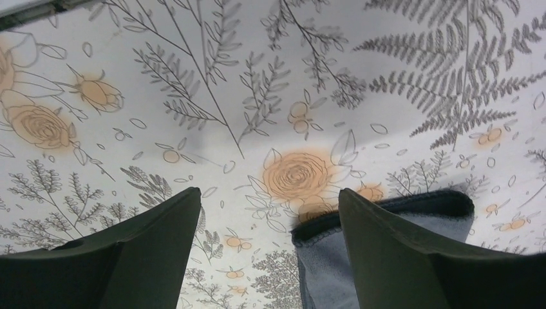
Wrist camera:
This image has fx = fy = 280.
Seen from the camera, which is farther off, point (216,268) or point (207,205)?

point (216,268)

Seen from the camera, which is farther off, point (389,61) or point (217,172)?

point (217,172)

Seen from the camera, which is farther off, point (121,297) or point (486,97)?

point (486,97)

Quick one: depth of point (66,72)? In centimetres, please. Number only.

12.5

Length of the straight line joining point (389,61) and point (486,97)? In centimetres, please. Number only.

6.5

